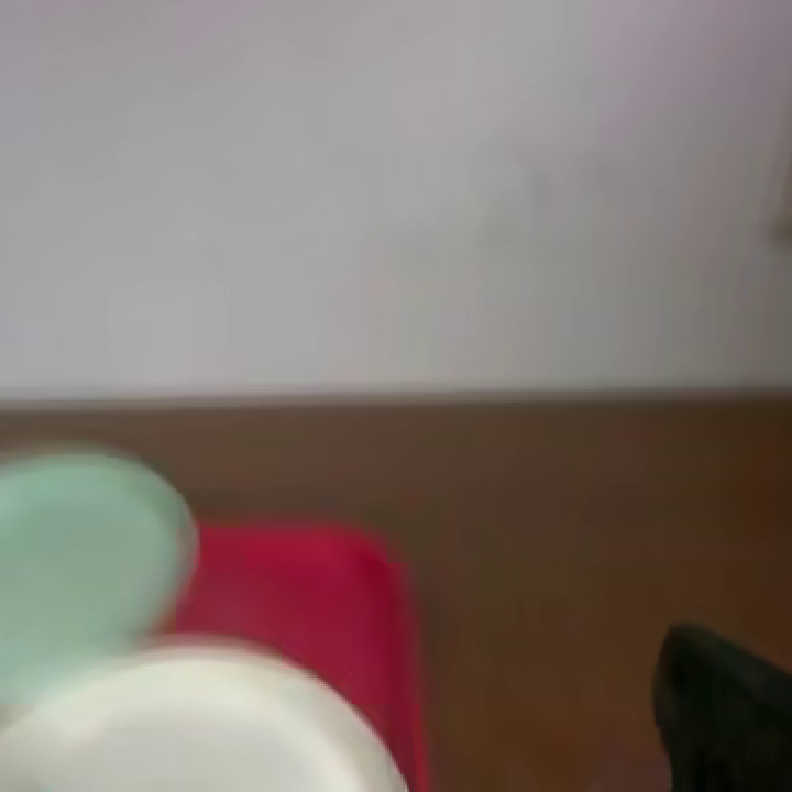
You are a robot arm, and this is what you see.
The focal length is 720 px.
the red tray at (295, 590) L-R distance from jaws - 10mm left
forward distance from the jaw tips along the approach axis to the red tray at (295, 590) - 245mm
